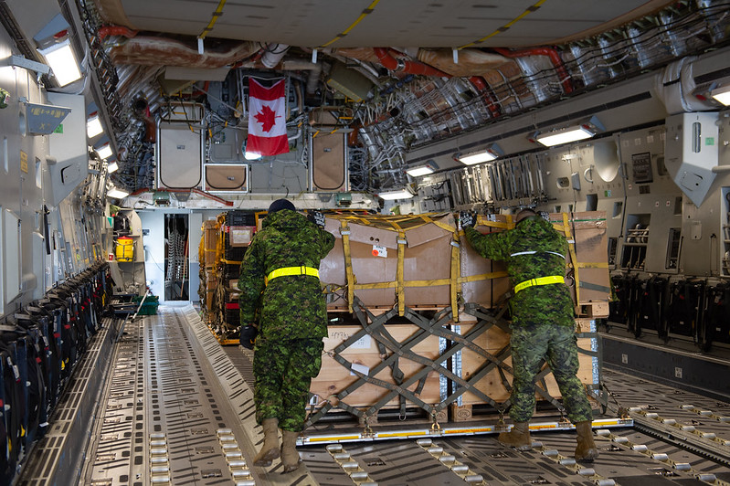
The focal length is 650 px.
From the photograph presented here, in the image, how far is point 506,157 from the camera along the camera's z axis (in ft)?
38.2

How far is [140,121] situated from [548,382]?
1186 centimetres

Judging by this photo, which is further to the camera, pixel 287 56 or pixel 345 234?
pixel 287 56

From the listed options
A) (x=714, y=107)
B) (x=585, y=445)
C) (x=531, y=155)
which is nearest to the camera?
(x=585, y=445)

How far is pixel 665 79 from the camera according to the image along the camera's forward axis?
7664 millimetres

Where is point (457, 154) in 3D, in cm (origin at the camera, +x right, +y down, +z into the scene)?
(179, -171, 1262)

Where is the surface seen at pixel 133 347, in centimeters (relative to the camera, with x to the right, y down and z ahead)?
(-386, 175, 1085)

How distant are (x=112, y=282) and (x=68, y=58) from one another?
9.65 metres

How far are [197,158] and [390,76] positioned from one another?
17.9ft

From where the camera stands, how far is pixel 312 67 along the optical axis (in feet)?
42.3

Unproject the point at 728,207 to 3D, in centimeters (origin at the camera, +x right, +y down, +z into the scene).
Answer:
(423, -41, 756)

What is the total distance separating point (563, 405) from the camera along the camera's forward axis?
597 cm

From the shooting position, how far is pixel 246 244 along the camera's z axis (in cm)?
1050

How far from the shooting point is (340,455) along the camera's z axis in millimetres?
5211

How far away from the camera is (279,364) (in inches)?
199

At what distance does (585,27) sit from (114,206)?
11.7 meters

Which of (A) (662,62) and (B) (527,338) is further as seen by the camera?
(A) (662,62)

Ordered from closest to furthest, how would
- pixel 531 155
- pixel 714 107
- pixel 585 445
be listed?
pixel 585 445
pixel 714 107
pixel 531 155

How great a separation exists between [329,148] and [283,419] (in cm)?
1172

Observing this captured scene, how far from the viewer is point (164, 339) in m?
11.8

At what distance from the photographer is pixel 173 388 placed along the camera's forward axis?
7688 mm

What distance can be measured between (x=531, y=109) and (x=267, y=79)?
21.8 feet

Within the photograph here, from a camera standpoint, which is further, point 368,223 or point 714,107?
point 714,107
